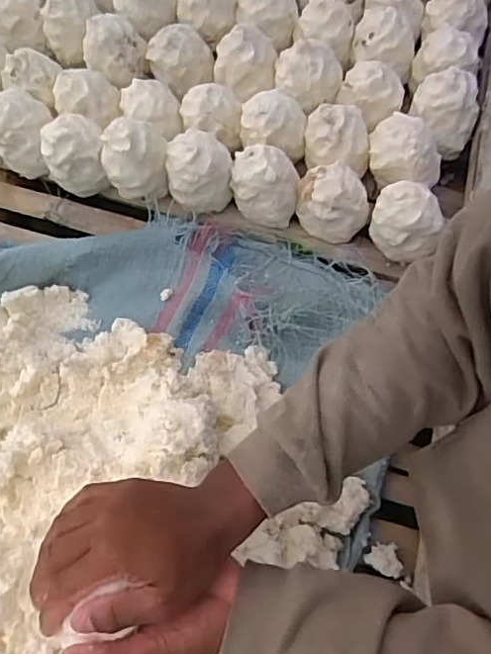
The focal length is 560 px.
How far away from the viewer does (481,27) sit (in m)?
0.80

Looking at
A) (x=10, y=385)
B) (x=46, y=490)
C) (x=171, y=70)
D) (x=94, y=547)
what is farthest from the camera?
(x=171, y=70)

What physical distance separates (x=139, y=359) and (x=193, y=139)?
0.923 ft

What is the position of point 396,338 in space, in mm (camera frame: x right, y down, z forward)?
(104, 9, 388)

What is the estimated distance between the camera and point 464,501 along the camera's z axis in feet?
1.31

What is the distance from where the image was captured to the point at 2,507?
593 millimetres

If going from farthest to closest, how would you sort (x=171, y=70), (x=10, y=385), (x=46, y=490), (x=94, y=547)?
(x=171, y=70), (x=10, y=385), (x=46, y=490), (x=94, y=547)

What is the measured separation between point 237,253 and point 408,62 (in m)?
0.36

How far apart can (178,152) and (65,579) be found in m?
0.51

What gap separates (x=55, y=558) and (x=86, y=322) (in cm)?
39.4

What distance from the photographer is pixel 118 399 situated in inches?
26.89

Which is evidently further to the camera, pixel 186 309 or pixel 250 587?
pixel 186 309

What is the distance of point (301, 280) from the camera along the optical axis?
0.74 m

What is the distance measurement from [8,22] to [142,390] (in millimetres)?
558

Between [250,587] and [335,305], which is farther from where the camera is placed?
[335,305]

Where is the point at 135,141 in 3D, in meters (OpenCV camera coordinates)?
(-0.133, -0.222, 0.683)

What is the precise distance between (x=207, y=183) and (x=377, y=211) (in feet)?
0.71

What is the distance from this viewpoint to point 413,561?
63.5cm

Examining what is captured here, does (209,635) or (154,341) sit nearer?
(209,635)

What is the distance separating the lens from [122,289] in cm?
74.3

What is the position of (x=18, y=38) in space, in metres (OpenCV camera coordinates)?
(-0.322, -0.409, 0.811)

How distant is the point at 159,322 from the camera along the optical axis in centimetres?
73.5

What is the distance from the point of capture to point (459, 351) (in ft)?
1.25
